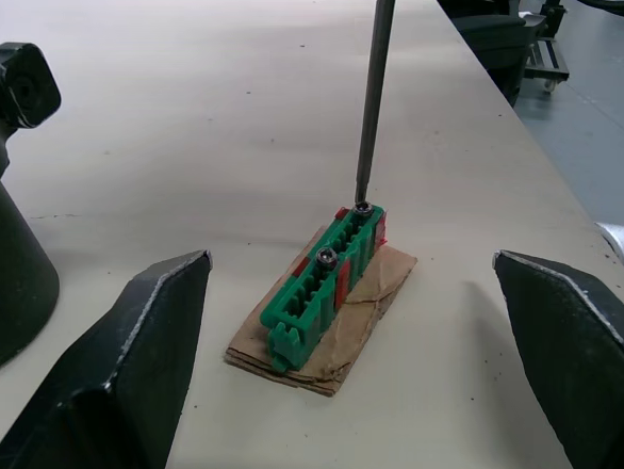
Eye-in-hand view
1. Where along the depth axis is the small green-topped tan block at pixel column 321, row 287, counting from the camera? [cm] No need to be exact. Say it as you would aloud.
Ten centimetres
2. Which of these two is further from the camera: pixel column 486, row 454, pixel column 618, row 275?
Pixel column 618, row 275
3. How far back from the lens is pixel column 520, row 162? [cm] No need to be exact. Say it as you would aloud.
Sixteen centimetres
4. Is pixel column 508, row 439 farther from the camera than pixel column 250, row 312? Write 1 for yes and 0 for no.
0
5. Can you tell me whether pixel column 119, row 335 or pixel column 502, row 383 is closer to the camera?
Pixel column 119, row 335
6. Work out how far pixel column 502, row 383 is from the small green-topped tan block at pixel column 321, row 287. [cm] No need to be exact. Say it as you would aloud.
Five centimetres
